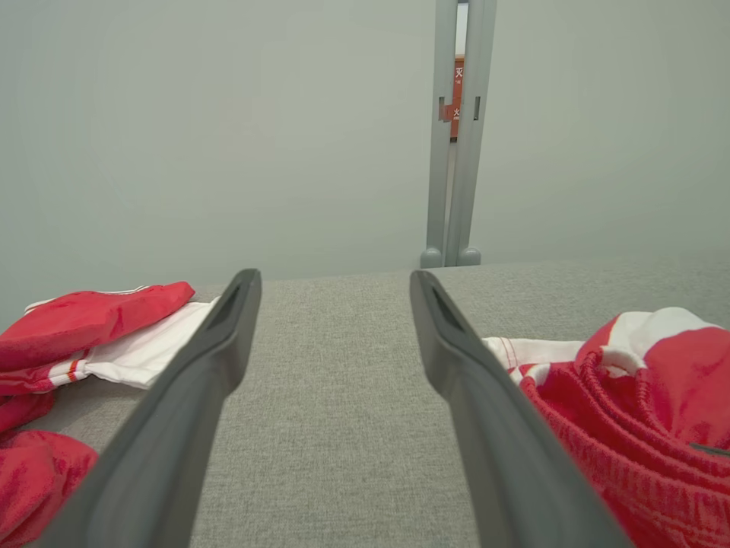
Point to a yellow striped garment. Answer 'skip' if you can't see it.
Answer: skip
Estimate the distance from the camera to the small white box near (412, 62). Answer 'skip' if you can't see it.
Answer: skip
Give a pixel on any garment, and its distance along the optical axis in mm. Answer 'skip' if you can't see it.
Answer: (673, 395), 188 mm
